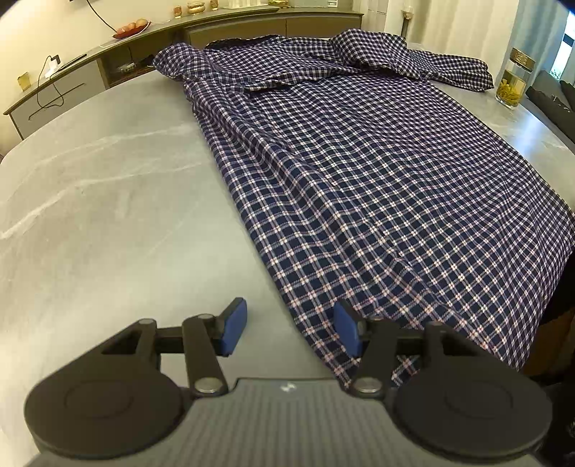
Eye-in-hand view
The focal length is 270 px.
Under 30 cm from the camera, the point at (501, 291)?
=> yes
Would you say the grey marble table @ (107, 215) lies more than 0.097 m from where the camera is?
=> yes
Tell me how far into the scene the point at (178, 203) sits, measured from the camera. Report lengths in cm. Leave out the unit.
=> 21.1
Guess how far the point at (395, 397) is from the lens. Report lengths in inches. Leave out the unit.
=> 2.2
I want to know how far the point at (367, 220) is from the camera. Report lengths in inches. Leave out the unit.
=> 7.7
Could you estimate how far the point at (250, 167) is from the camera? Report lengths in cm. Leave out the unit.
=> 22.7
